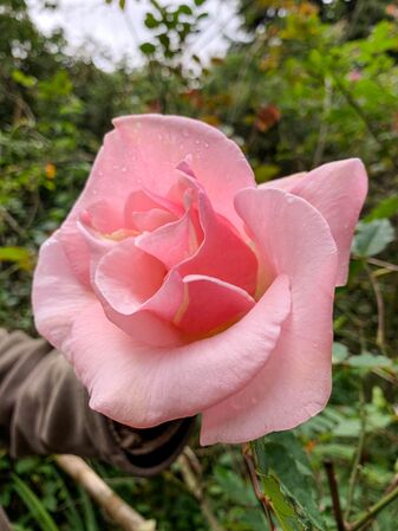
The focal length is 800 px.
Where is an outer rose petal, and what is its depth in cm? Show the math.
Location: (300, 331)
Edges: (269, 431), (300, 199)
Span in pixels = sqrt((300 - 269)^2 + (431 - 199)^2) = 234 px
Actual span: about 7.5 cm
Depth = focal length * actual span / span in pixels = 800 * 7.5 / 234 = 25.6 cm
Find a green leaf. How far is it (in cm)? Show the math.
Location: (288, 481)
Edges: (271, 434), (306, 529)
Span in pixels = sqrt((306 - 271)^2 + (529 - 434)^2) = 101 px
Actual span: about 4.0 cm
Depth = focal length * actual span / span in pixels = 800 * 4.0 / 101 = 31.7 cm
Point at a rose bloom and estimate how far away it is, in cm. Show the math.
Location: (199, 280)
Edges: (83, 193), (328, 382)
Span in pixels = sqrt((328 - 83)^2 + (382 - 193)^2) = 309 px
Actual span: about 10.8 cm
Depth = focal length * actual span / span in pixels = 800 * 10.8 / 309 = 28.0 cm
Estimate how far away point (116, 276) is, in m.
0.289
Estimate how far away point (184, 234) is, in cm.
28.6
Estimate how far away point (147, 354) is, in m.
0.277
